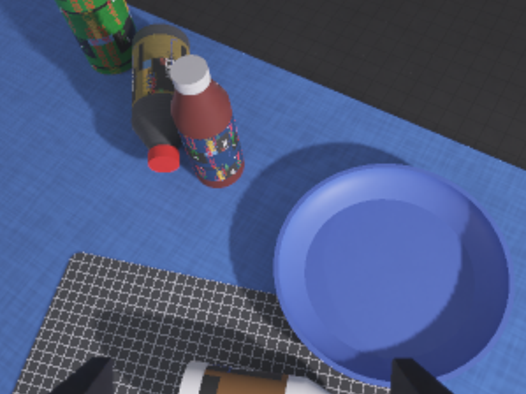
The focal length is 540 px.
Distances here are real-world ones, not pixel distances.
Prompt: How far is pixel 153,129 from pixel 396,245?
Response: Approx. 25 centimeters

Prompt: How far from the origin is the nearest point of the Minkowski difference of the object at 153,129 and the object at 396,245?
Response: Approx. 12 centimeters

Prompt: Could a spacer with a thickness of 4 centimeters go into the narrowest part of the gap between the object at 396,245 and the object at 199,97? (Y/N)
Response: Y

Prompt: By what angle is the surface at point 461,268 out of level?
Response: Approx. 0°

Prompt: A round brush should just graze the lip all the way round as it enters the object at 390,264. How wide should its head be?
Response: Approx. 19 centimeters

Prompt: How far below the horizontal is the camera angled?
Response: Approx. 62°

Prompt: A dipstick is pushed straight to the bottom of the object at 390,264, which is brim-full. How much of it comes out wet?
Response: Approx. 2 centimeters

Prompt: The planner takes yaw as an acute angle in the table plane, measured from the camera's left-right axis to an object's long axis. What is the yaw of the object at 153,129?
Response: Approx. 84°

